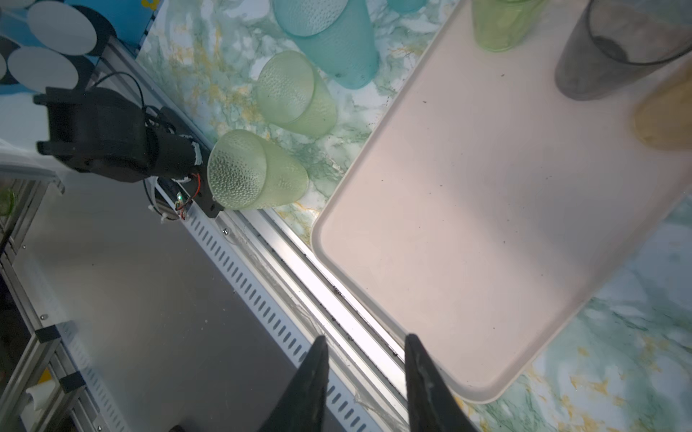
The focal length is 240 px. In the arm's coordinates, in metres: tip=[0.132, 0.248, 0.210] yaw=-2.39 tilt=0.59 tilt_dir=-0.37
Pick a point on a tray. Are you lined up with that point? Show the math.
Tray: pixel (503, 191)
Where the gripper would land: (410, 265)
Error right in the image ≈ 0.100 m
Error up in the image ≈ 0.078 m
Image right, in the arm's axes = (cos(yaw), sin(yaw)) = (cos(-2.39), sin(-2.39)) = (-0.731, -0.683)
Image up, in the arm's axes = (-sin(yaw), cos(yaw)) = (0.683, -0.731)
Move = error right × image right + error up × image up = 0.100 × (-0.731, -0.683) + 0.078 × (0.683, -0.731) = (-0.020, -0.125) m
Goal = tip + move = (0.132, 0.248) + (-0.020, -0.125) = (0.112, 0.123) m
Distance to move = √((-0.020)² + (-0.125)²) = 0.127 m
Lined up (within 0.02 m)? 0.127 ≥ 0.02, so no
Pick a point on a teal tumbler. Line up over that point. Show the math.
Teal tumbler: pixel (328, 27)
Where the gripper would land: (410, 265)
Error right in the image ≈ -0.053 m
Error up in the image ≈ 0.198 m
Image right, in the arm's axes = (cos(yaw), sin(yaw)) = (cos(-2.39), sin(-2.39)) = (-0.731, -0.683)
Image up, in the arm's axes = (-sin(yaw), cos(yaw)) = (0.683, -0.731)
Move = error right × image right + error up × image up = -0.053 × (-0.731, -0.683) + 0.198 × (0.683, -0.731) = (0.174, -0.109) m
Goal = tip + move = (0.132, 0.248) + (0.174, -0.109) = (0.306, 0.139) m
Distance to move = √(0.174² + (-0.109)²) = 0.205 m
Lined up before moving (within 0.02 m)? 0.205 ≥ 0.02, so no
